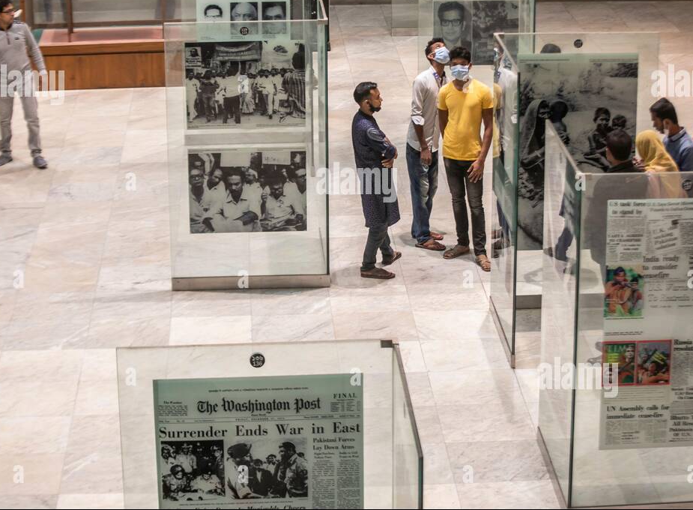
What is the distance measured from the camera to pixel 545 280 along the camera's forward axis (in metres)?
10.00

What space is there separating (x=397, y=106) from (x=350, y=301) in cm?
539

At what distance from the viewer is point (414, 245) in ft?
45.4

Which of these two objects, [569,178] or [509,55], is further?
[509,55]

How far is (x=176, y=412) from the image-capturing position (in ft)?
23.3

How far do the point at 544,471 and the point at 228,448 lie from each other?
3492 millimetres

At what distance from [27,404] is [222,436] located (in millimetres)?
4173

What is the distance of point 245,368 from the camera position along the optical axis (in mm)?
7061

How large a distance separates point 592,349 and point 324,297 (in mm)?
4122

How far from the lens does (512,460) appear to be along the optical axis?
1010cm

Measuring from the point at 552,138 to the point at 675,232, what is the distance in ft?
4.53

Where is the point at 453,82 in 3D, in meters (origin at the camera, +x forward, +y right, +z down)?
(12.82, 0.91, -1.46)

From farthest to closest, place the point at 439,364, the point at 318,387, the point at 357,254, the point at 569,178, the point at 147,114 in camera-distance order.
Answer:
the point at 147,114
the point at 357,254
the point at 439,364
the point at 569,178
the point at 318,387

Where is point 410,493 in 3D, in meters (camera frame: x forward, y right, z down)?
(6.83, 0.29, 1.07)

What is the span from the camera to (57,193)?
50.0 ft

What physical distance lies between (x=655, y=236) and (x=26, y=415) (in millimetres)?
4653

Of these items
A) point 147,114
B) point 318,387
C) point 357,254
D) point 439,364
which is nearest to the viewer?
point 318,387

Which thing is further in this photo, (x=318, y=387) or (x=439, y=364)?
(x=439, y=364)

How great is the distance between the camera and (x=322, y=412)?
23.2ft

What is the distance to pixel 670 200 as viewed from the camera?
28.5 feet

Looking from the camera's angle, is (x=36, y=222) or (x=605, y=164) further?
(x=36, y=222)

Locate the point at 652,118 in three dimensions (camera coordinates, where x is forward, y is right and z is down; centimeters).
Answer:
(1164, 235, -105)

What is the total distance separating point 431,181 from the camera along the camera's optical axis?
13.6 meters
